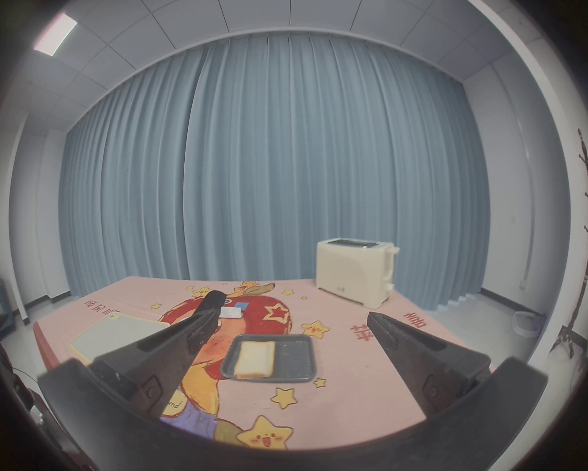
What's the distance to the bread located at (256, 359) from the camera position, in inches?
8.6
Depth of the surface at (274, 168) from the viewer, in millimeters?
1022
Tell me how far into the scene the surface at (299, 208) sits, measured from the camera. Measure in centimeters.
105.2
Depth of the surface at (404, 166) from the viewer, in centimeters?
103.3
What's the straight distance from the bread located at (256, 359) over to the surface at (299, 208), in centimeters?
92.4
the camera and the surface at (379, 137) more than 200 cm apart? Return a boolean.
false
